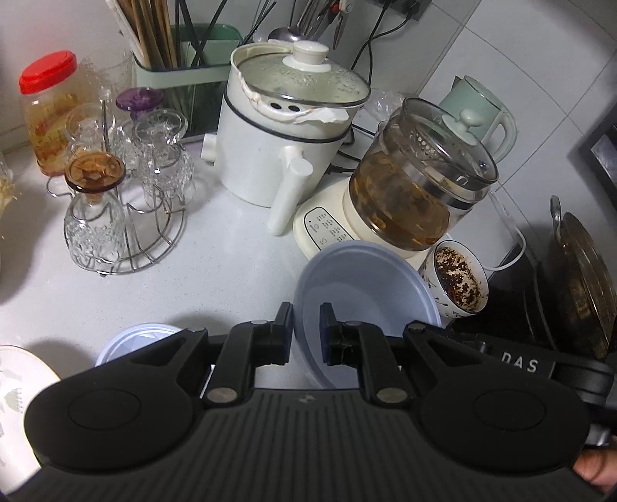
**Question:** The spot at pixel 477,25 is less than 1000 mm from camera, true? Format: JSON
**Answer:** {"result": true}

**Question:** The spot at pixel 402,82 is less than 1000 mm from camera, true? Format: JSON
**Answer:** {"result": true}

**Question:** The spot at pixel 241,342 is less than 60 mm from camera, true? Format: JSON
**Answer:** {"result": false}

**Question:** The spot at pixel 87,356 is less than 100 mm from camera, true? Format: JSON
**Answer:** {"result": false}

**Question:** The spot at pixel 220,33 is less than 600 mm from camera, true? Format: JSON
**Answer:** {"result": true}

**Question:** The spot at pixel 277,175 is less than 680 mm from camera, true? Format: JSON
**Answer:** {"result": true}

